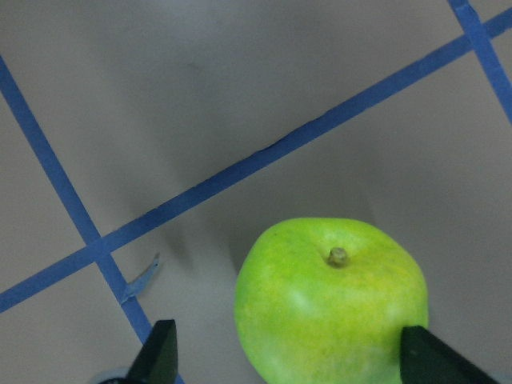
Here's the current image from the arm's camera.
The in-plane displacement between the gripper axis and the apple at (333, 299) amounts to 1.7 centimeters right and 1.8 centimeters up.
